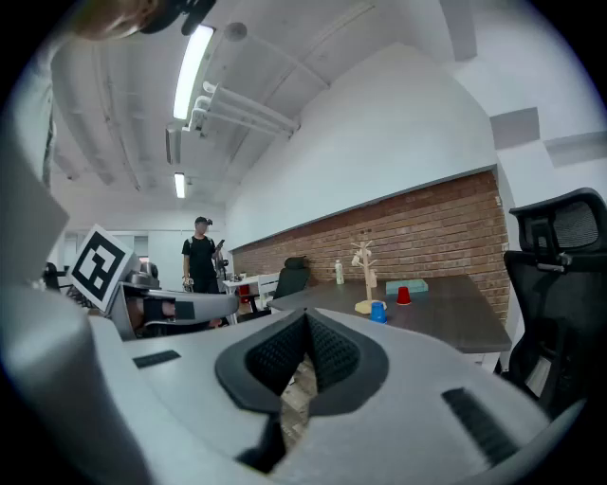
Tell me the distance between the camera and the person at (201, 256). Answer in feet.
5.7 feet
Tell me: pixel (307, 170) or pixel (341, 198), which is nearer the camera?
pixel (341, 198)
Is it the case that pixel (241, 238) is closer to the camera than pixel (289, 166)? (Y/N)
N
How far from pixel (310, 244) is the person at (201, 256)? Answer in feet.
5.0 feet
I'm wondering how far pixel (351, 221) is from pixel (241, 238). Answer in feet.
9.5 feet
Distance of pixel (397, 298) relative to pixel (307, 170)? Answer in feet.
5.1 feet
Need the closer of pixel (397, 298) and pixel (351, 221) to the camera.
pixel (397, 298)
